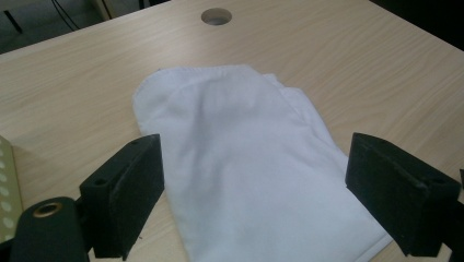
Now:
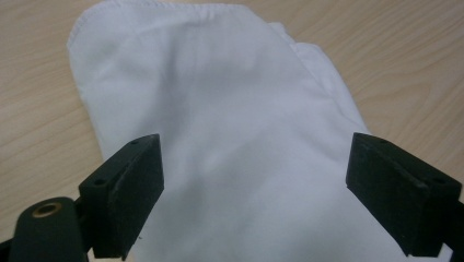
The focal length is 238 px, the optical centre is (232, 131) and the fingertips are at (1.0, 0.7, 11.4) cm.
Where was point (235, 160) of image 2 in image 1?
[243, 170]
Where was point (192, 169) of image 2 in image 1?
[214, 177]
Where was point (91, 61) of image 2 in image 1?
[149, 106]
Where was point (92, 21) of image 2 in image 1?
[152, 82]
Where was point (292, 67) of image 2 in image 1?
[280, 105]
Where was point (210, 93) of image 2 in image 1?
[225, 124]
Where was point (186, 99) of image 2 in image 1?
[210, 129]
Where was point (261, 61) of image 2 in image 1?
[258, 102]
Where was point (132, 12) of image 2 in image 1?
[176, 75]
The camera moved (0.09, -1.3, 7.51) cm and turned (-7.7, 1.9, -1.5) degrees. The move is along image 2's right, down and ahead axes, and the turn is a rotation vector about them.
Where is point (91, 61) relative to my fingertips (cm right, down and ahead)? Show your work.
Same point in image 1: (149, 106)
Lens distortion: small
Corrected for the turn = (149, 106) rotated by (7.7, -1.9, 1.5) degrees = (139, 70)
Parallax in x = 139 - 91 = 48 px
Pixels from centre = 139 - 232 = -93 px
Depth = (focal length · move right - pixels from centre · move ahead) / parallax = (238 · 0.09 - (-93) · 7.51) / 48 = (21.42 - (-698.43)) / 48 = 719.85 / 48 = 15.0 cm
Right of the camera = (x - centre x) · depth / focal length = (91 - 232) · 15.0 / 238 = -8.9 cm
Down from the camera = (y - centre y) · depth / focal length = (61 - 131) · 15.0 / 238 = -4.4 cm
From the fingertips = (right, down, depth) - fingertips = (-8.9, -4.4, 15.0) - (1.0, 0.7, 11.4) = (-9.9, -5.1, 3.6) cm
Between the fingers? no
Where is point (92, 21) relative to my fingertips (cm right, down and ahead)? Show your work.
Same point in image 1: (152, 82)
Lens distortion: small
Corrected for the turn = (152, 82) rotated by (7.7, -1.9, 1.5) degrees = (142, 44)
Parallax in x = 142 - 92 = 50 px
Pixels from centre = 142 - 232 = -90 px
Depth = (focal length · move right - pixels from centre · move ahead) / parallax = (238 · 0.09 - (-90) · 7.51) / 50 = (21.42 - (-675.9)) / 50 = 697.32 / 50 = 13.9 cm
Right of the camera = (x - centre x) · depth / focal length = (92 - 232) · 13.9 / 238 = -8.2 cm
Down from the camera = (y - centre y) · depth / focal length = (21 - 131) · 13.9 / 238 = -6.4 cm
From the fingertips = (right, down, depth) - fingertips = (-8.2, -6.4, 13.9) - (1.0, 0.7, 11.4) = (-9.2, -7.1, 2.5) cm
Between the fingers? no
